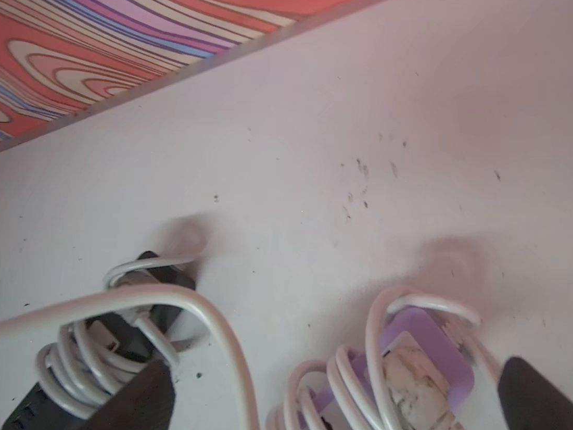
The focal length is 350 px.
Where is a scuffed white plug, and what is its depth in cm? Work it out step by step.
Location: (415, 380)
Edges: (400, 417), (446, 396)
Span in the image = √((446 − 400)² + (417 − 396)²) = 51 px
Real span ≈ 2.3 cm
Depth = focal length × real span ÷ span in the image = 350 × 2.3 ÷ 51 = 15.8 cm
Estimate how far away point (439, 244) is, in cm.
24.8
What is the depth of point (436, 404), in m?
0.154
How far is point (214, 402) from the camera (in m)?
0.282
